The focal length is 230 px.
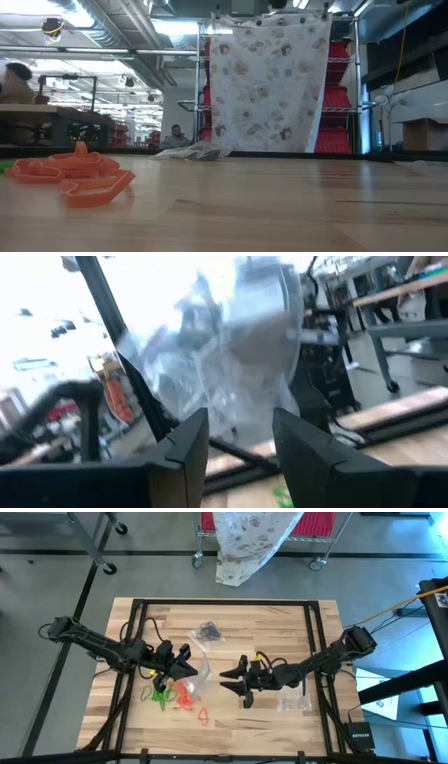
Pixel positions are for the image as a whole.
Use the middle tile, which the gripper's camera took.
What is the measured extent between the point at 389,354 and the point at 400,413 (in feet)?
6.89

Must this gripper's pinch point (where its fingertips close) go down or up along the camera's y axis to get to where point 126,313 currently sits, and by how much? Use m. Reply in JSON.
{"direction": "up", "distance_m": 0.179}

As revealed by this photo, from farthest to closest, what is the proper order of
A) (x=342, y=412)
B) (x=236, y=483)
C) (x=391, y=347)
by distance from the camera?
(x=391, y=347) > (x=342, y=412) > (x=236, y=483)

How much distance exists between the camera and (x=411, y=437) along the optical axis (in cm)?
50.2

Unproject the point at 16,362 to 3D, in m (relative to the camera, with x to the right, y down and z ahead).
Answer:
(-3.254, -0.286, 3.547)

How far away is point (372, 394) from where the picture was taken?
2.31 meters

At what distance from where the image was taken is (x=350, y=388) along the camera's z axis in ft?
6.78

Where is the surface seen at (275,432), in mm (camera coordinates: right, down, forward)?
(24, 24, 102)

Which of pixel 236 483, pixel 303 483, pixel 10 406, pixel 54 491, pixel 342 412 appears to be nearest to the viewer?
pixel 54 491

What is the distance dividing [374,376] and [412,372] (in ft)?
1.18

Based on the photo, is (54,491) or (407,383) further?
(407,383)

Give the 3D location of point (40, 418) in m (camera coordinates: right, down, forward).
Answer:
(-0.410, 0.086, 0.504)

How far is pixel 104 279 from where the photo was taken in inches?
20.16

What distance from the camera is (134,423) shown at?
452.9 cm

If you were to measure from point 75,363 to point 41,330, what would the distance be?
0.71 metres

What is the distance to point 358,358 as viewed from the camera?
350.5 cm

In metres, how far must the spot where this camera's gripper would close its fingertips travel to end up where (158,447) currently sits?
0.05

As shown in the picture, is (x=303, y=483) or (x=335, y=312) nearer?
(x=303, y=483)

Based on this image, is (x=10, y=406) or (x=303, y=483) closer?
(x=303, y=483)

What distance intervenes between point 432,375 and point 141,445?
11.907ft

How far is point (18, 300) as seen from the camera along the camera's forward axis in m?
3.51

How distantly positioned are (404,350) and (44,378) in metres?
4.99

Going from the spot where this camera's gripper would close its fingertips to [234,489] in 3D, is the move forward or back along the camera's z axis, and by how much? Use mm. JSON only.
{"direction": "forward", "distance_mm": 448}

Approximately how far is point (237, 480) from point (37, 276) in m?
4.70

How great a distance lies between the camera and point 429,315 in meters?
2.22

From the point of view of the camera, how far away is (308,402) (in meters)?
0.45

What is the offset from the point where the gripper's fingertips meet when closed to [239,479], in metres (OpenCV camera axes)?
(0.031, 0.228, 0.453)
